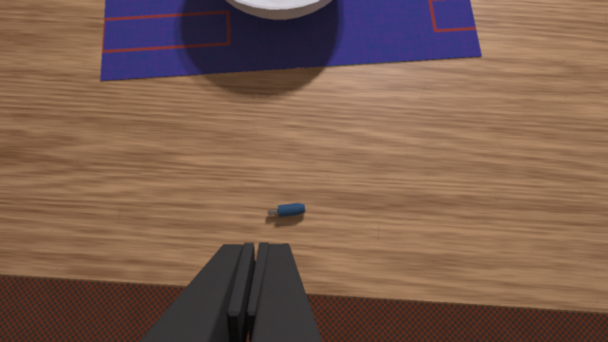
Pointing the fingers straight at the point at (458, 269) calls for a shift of 16.7 centimetres right and 18.1 centimetres down.
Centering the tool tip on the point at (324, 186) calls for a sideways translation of 3.5 centimetres right.
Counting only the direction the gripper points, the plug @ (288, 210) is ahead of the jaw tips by 25.5 centimetres.
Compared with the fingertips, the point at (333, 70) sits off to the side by 4.9 centimetres right.
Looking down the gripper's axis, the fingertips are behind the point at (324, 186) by 28.1 centimetres.
